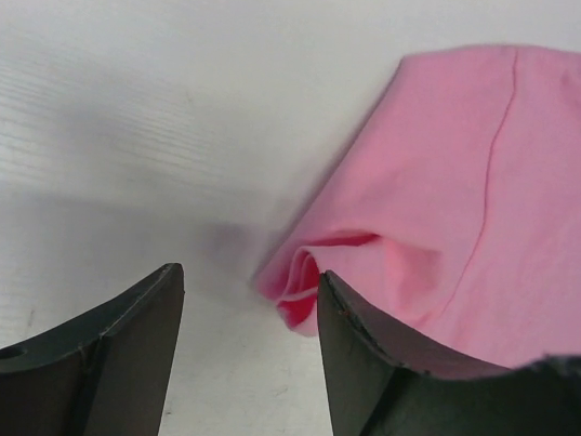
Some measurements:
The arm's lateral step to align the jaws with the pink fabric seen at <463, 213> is 12.2 centimeters to the right.
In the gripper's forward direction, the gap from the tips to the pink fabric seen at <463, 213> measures 8.5 centimeters.
